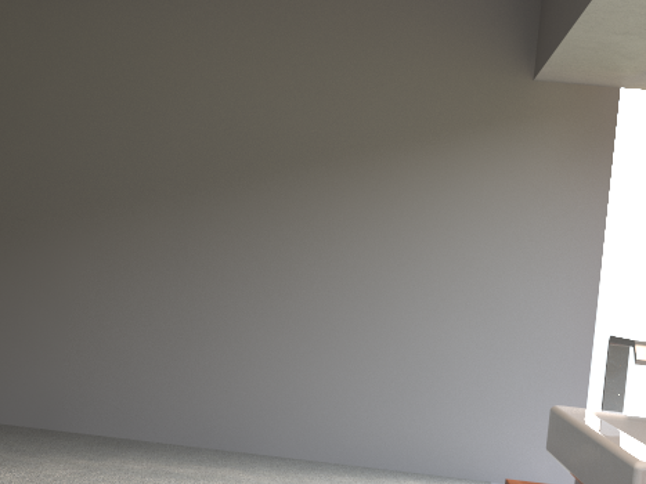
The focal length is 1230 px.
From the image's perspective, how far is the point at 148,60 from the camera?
725cm

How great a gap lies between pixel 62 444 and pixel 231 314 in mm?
1241

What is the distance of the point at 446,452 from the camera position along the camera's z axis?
279 inches

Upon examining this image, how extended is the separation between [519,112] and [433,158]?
549 mm

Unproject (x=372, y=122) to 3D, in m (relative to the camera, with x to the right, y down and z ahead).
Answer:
(0.29, -0.69, 7.18)

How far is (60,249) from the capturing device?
7.23 m

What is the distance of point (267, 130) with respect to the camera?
7.21 meters

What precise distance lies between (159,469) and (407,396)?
1623mm

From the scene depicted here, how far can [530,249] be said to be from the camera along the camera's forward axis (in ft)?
23.3

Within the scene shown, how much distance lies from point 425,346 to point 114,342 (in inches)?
72.0

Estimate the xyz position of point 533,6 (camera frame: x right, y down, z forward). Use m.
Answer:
(1.20, -1.34, 7.16)

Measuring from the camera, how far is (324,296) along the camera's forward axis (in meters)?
7.15

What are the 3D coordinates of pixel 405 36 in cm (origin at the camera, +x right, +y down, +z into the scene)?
(48, -118, 719)

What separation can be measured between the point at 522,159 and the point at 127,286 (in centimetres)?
241

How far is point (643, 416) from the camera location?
217 centimetres

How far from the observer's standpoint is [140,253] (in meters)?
7.21

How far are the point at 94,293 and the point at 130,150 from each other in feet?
2.88

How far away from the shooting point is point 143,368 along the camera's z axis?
718 cm
